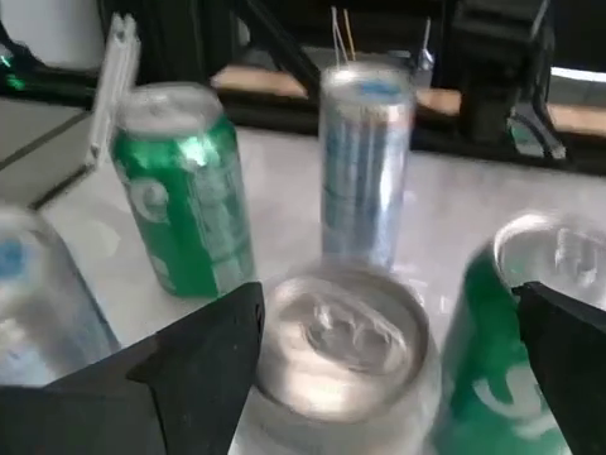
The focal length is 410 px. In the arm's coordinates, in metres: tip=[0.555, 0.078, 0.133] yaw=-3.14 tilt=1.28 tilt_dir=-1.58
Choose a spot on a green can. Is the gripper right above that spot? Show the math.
Green can: pixel (485, 341)
Where the gripper would land: below the image
Offset right in the image ≈ 0.035 m
Offset up in the image ≈ 0.009 m
Image right, in the arm's axes = (cos(yaw), sin(yaw)) = (cos(-3.14), sin(-3.14)) = (-1.000, -0.002)
Image up, in the arm's axes = (-sin(yaw), cos(yaw)) = (0.002, -1.000)
Move = offset right × image right + offset up × image up = 0.035 × (-1.000, -0.002) + 0.009 × (0.002, -1.000) = (-0.035, -0.009) m
Goal = tip + move = (0.555, 0.078) + (-0.035, -0.009) = (0.520, 0.069) m
Length of the move = √((-0.035)² + (-0.009)²) = 0.036 m
Lined up (within 0.02 m)? 0.036 ≥ 0.02, so no
